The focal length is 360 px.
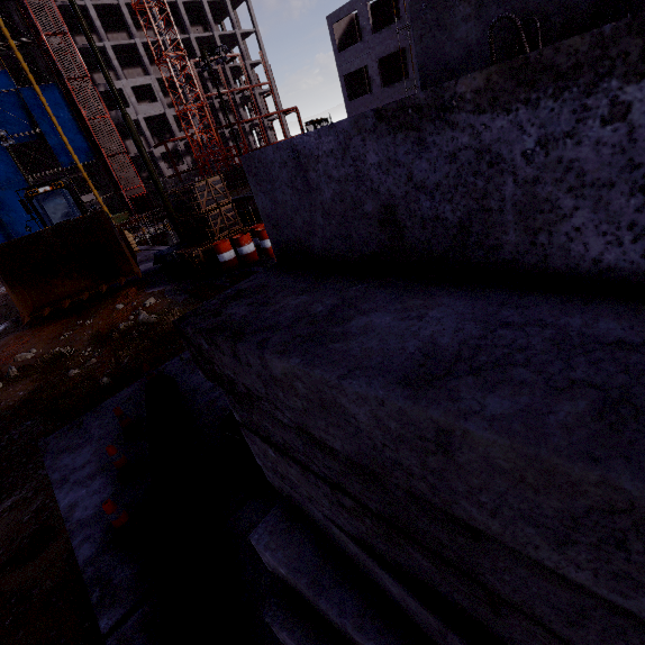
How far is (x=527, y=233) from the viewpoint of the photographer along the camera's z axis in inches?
35.7

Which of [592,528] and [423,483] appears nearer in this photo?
[592,528]

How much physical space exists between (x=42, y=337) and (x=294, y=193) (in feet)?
41.0

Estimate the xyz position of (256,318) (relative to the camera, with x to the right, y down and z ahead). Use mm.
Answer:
(-235, -14, 1274)

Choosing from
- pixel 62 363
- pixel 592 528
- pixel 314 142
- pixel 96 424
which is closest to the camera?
pixel 592 528

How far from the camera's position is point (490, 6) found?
2.03 metres

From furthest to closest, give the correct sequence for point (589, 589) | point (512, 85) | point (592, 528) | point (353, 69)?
point (353, 69) → point (512, 85) → point (589, 589) → point (592, 528)

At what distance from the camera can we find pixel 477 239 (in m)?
1.01

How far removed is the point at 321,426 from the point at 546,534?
0.56m

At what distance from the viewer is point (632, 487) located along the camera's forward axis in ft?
1.53

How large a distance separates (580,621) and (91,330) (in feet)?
38.5

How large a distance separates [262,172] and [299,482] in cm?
134

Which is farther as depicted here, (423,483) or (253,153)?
(253,153)

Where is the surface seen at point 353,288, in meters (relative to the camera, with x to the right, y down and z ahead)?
(0.11, -0.12, 1.27)

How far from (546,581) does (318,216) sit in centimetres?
126

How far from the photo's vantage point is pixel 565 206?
0.82m

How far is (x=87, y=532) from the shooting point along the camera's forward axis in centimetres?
374

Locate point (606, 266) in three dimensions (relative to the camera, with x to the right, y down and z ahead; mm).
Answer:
(635, -124, 823)

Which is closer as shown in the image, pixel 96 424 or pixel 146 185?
pixel 96 424

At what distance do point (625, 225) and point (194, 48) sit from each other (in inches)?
2594

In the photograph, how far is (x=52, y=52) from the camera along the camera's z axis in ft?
126

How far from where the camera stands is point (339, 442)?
0.99m

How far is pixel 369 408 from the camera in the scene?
797 mm
